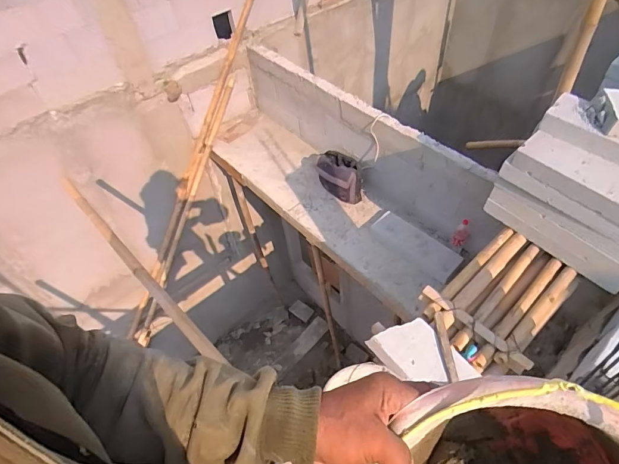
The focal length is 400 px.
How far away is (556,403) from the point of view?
299 millimetres

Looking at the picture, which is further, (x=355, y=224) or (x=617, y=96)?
(x=355, y=224)

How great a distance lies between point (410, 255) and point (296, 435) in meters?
2.303

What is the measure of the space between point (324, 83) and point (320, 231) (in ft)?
3.377

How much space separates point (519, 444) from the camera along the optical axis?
47.1cm

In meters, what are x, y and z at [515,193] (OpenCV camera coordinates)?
(0.842, -0.158, 1.571)

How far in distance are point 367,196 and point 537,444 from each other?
250.9cm

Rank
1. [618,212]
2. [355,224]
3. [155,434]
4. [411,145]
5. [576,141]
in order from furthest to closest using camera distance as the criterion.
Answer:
[355,224], [411,145], [576,141], [618,212], [155,434]

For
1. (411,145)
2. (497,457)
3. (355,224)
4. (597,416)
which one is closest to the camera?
(597,416)

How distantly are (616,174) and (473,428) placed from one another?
4.380ft

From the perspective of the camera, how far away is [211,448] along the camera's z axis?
1.145 feet

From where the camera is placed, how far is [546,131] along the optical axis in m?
1.515

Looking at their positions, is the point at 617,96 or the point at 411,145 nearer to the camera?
the point at 617,96

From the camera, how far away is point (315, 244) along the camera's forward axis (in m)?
2.782

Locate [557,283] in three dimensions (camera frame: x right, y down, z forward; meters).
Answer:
(0.978, 0.202, 1.507)

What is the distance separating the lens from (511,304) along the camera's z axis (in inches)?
58.41

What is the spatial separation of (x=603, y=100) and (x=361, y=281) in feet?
5.343

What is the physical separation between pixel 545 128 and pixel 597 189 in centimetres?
32.2

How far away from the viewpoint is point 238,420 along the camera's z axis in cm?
32.9

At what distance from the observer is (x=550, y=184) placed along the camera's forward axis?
143.6 centimetres

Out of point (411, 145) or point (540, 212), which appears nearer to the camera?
point (540, 212)

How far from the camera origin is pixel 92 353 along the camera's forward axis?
34.3cm

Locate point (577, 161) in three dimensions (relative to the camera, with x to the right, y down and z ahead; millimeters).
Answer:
(1000, -262, 1419)
